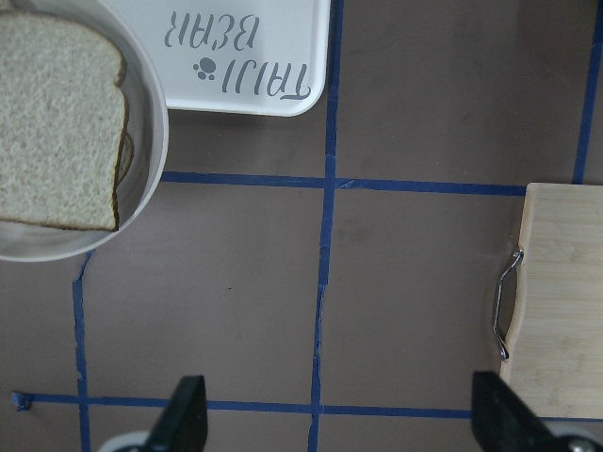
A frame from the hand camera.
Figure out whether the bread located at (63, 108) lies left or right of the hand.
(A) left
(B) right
(A) left

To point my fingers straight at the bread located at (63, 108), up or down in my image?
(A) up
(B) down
(A) up

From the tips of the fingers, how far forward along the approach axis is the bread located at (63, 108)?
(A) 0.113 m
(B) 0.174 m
(A) 0.113 m

